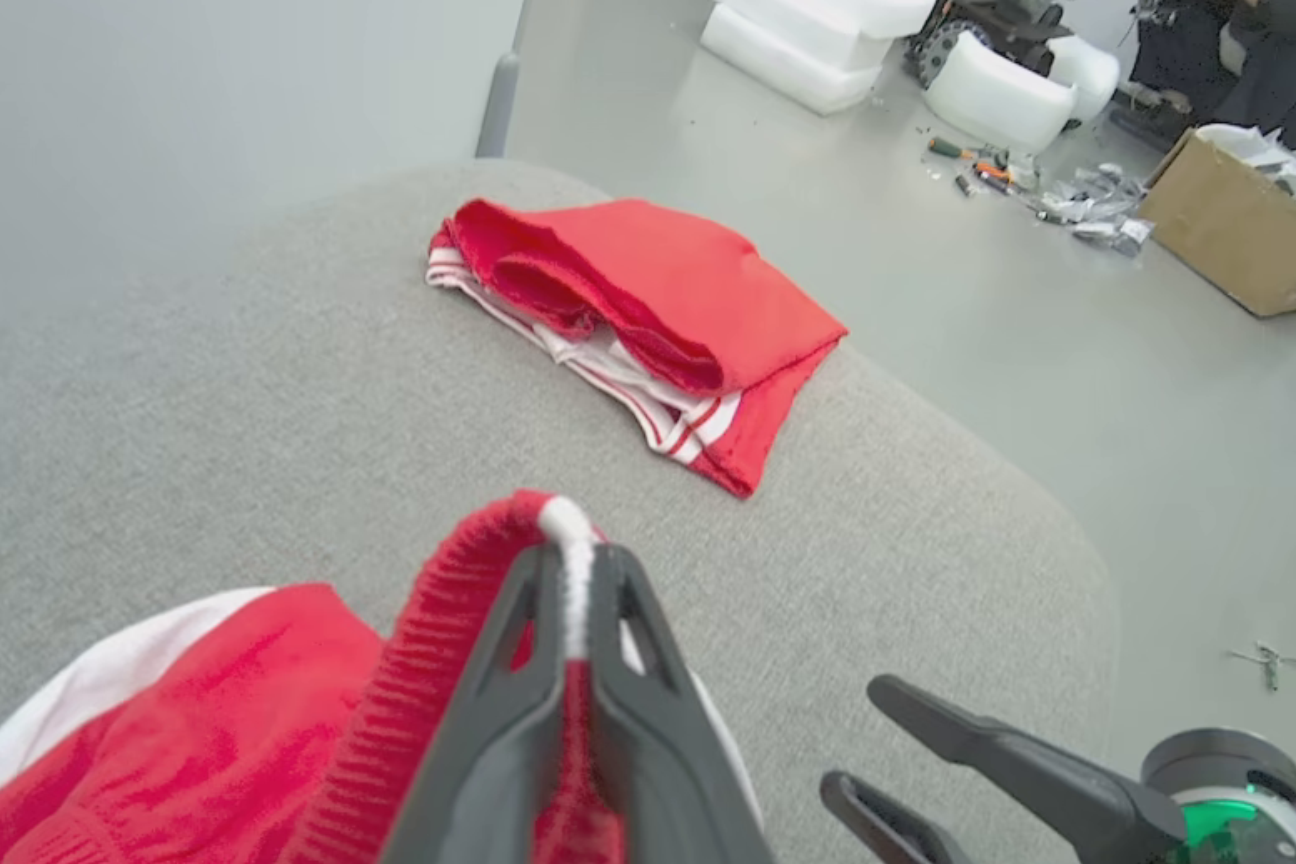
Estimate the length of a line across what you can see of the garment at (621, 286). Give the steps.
Physical size ≈ 16.2 cm
Edge pixels: (523, 213), (788, 411)
Size in pixels = √((788 - 523)² + (411 - 213)²) = 331 px
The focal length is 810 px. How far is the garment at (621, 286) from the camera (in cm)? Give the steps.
Depth = focal length × physical size / size in pixels = 810 × 16.2 / 331 = 39.6 cm
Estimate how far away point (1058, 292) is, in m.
1.717
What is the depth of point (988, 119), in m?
2.071
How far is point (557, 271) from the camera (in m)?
0.378
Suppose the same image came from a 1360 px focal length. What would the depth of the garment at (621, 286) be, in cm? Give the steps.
Depth = focal length × physical size / size in pixels = 1360 × 16.2 / 331 = 66.6 cm
